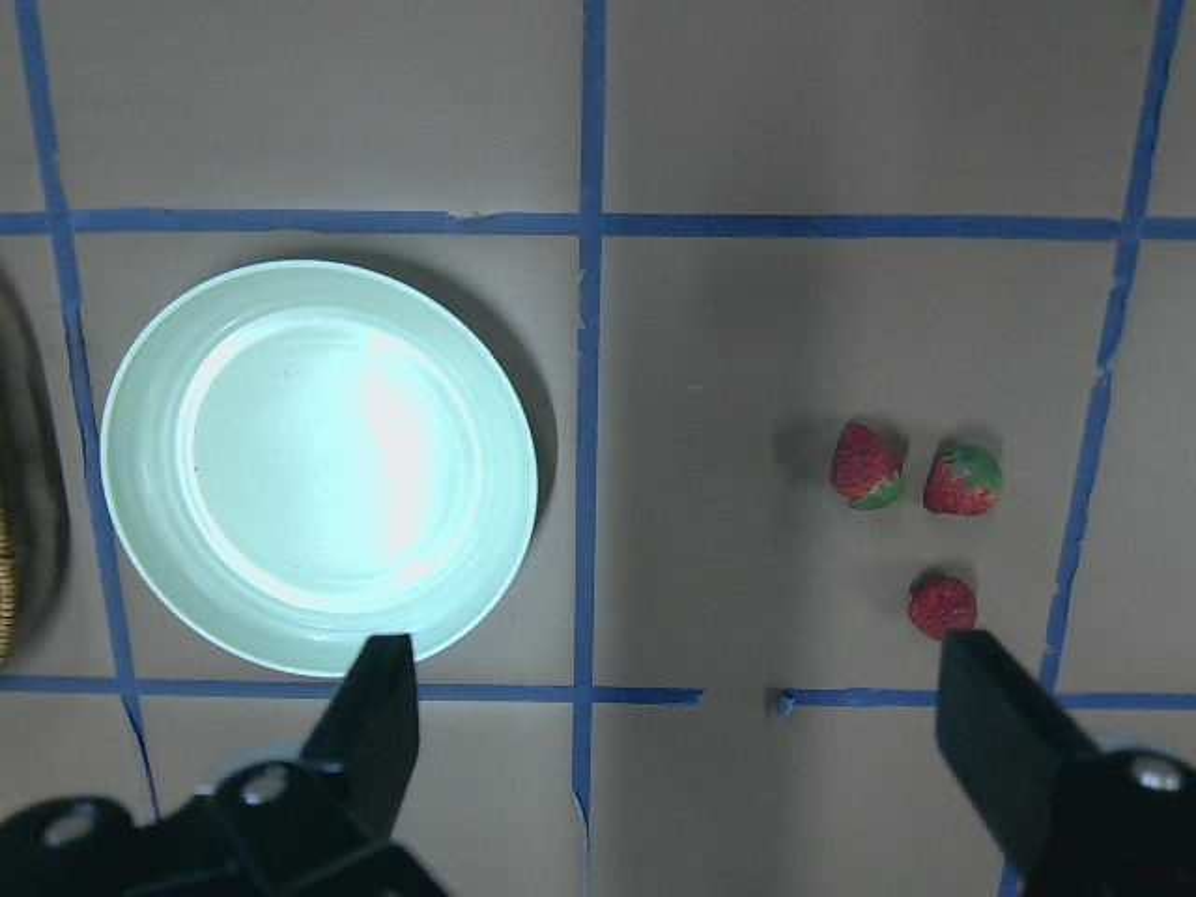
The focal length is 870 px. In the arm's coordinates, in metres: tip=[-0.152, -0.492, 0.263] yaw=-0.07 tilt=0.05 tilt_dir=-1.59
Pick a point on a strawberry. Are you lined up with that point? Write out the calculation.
Strawberry: pixel (866, 468)
Spot straight below the gripper: (648, 386)
Error right in the image ≈ 0.095 m
Error up in the image ≈ -0.033 m
Image right, in the arm's axes = (cos(yaw), sin(yaw)) = (cos(-0.07), sin(-0.07)) = (0.998, -0.070)
Image up, in the arm's axes = (-sin(yaw), cos(yaw)) = (0.070, 0.998)
Move = error right · image right + error up · image up = 0.095 · (0.998, -0.070) + (-0.033) · (0.070, 0.998) = (0.092, -0.040) m
New position = tip + move = (-0.152, -0.492) + (0.092, -0.040) = (-0.060, -0.532) m
Length of the move = √(0.092² + (-0.040)²) = 0.100 m
Lined up (within 0.02 m)? 0.100 ≥ 0.02, so no
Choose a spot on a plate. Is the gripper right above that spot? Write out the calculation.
Plate: pixel (318, 456)
Spot straight below the gripper: (648, 386)
Error right in the image ≈ -0.156 m
Error up in the image ≈ -0.030 m
Image right, in the arm's axes = (cos(yaw), sin(yaw)) = (cos(-0.07), sin(-0.07)) = (0.998, -0.070)
Image up, in the arm's axes = (-sin(yaw), cos(yaw)) = (0.070, 0.998)
Move = error right · image right + error up · image up = -0.156 · (0.998, -0.070) + (-0.030) · (0.070, 0.998) = (-0.158, -0.019) m
New position = tip + move = (-0.152, -0.492) + (-0.158, -0.019) = (-0.310, -0.511) m
Length of the move = √((-0.158)² + (-0.019)²) = 0.159 m
Lined up (within 0.02 m)? 0.159 ≥ 0.02, so no
